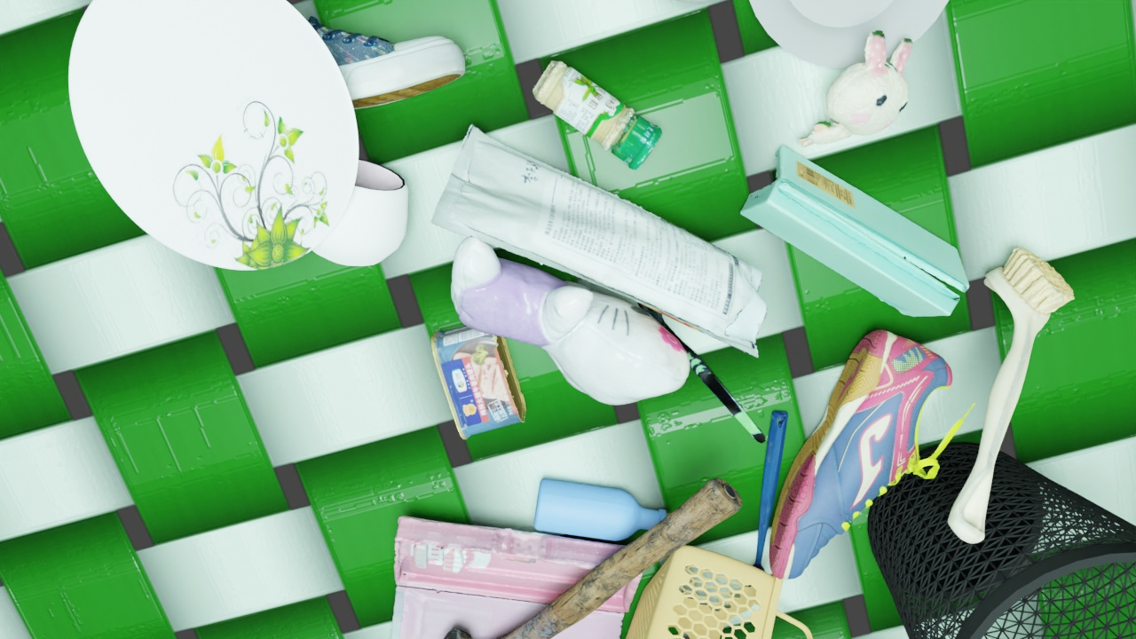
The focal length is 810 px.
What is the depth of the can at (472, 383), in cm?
73.2
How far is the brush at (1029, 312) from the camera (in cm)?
64.6
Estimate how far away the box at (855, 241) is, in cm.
68.7
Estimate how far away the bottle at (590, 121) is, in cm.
67.7
